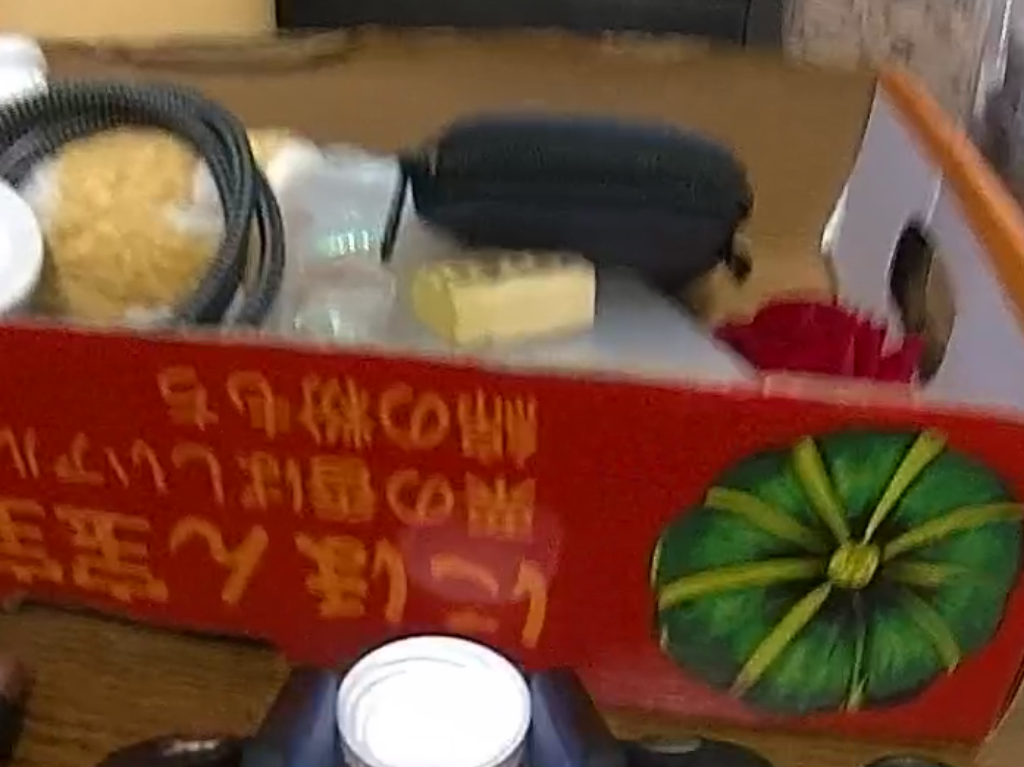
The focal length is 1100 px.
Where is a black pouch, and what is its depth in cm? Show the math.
Pixel: (579, 185)
Edges: (418, 149), (743, 229)
Apparent size = sqrt((743 - 418)^2 + (229 - 149)^2) = 335 px
Physical size ≈ 6.8 cm
Depth = focal length * physical size / apparent size = 1100 * 6.8 / 335 = 22.3 cm
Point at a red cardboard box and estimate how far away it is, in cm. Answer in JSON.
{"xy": [285, 465], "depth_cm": 16.9}
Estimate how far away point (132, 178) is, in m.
0.242
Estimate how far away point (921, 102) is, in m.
0.276
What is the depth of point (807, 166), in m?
0.343
